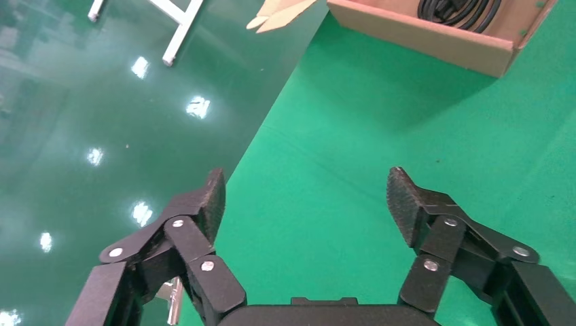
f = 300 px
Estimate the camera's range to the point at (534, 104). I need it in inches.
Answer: Maybe 9.6 in.
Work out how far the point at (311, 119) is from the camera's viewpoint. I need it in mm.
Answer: Approximately 352 mm.
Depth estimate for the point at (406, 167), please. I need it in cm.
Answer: That's 28.9 cm.
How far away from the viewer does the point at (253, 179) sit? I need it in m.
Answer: About 0.384 m.
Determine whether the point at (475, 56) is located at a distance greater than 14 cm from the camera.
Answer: Yes
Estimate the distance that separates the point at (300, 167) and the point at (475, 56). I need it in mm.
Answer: My estimate is 200 mm.
